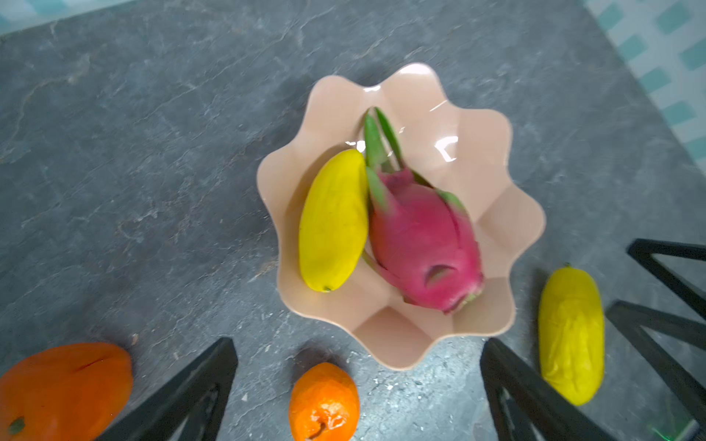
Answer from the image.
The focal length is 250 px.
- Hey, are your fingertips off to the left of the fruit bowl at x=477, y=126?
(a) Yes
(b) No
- a
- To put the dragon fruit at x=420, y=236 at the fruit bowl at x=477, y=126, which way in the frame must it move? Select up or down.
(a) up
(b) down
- a
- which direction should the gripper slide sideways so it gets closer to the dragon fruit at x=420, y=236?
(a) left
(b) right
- b
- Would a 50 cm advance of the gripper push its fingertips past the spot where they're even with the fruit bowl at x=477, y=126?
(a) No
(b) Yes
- b
